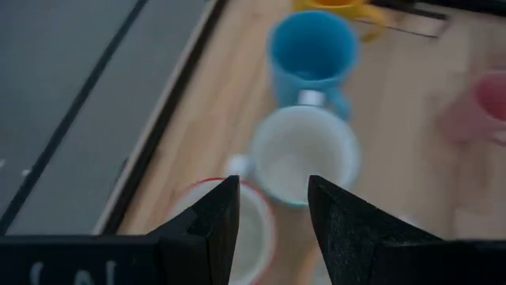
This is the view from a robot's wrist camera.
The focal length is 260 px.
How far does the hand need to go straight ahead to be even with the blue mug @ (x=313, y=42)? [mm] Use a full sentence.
For the fingertips to be even with the blue mug @ (x=313, y=42), the arm must advance 207 mm.
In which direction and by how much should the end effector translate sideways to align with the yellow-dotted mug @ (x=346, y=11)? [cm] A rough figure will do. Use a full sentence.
Lining my fingers up with the yellow-dotted mug @ (x=346, y=11) takes a sideways move of 9 cm to the right.
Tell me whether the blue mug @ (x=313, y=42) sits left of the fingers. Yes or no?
No
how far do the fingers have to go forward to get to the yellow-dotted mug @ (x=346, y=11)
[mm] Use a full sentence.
Measured along the approach axis, the fingertips are short of the yellow-dotted mug @ (x=346, y=11) by 214 mm.
